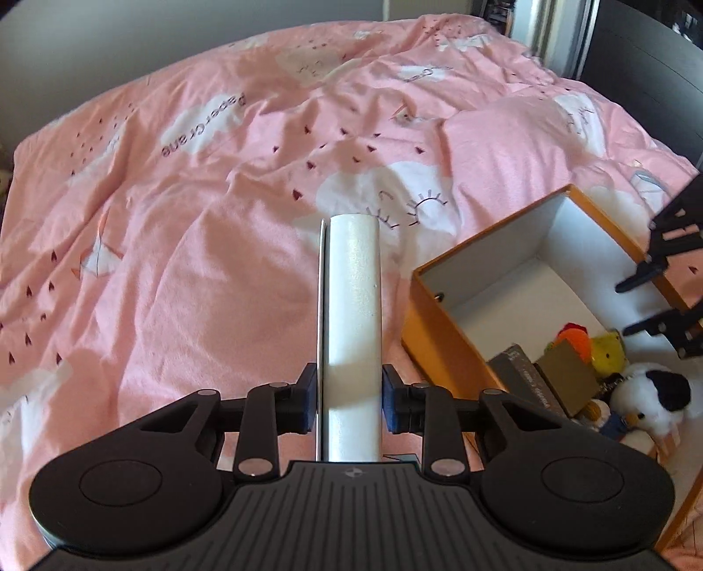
[request] Tell me: the long white flat lid at (353, 307) or the orange box at (444, 343), which is nearer the camera?
[reply] The long white flat lid sits closer.
[request] Do you think the spot at pixel (335, 196) or the pink bedspread at (197, 245) is closer to the camera?
[reply] It looks like the pink bedspread at (197, 245) is nearer.
[request] Looking at this photo, is the spot at pixel (245, 356) farther from the camera than the spot at pixel (505, 213)? Write 1 for yes and 0 for no.
[reply] 0
[request] Need the farther of the spot at pixel (96, 289) and the spot at pixel (378, 66) from the camera.
[reply] The more distant is the spot at pixel (378, 66).
[request] What's the 3D distance the long white flat lid at (353, 307) to the orange box at (444, 343)?
[reply] 11.0 cm or so.
